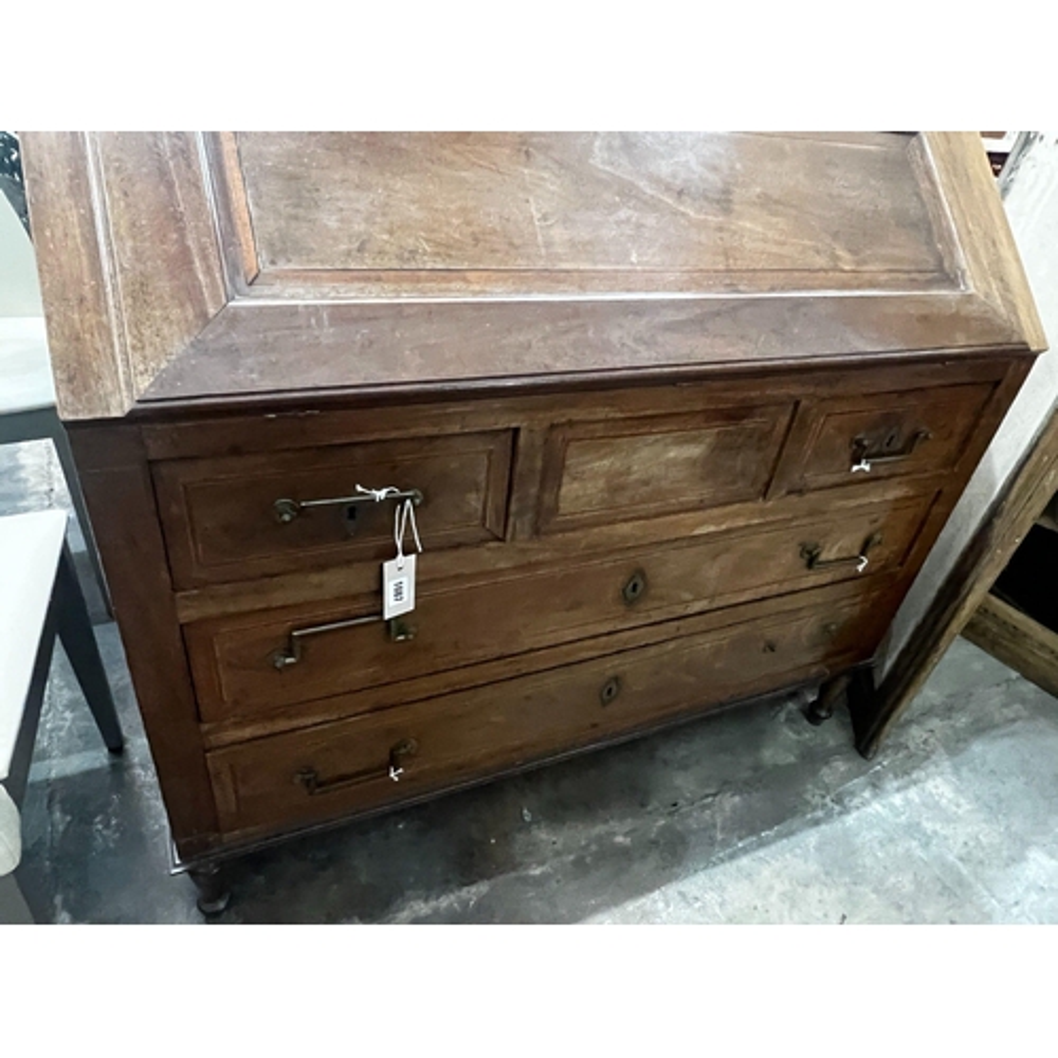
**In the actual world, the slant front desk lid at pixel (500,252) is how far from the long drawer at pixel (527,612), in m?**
0.45

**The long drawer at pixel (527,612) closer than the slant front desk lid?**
no

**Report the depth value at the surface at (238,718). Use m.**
1.37

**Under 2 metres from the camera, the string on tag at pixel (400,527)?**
yes

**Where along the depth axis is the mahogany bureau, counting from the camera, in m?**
1.26

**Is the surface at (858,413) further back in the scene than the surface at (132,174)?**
yes

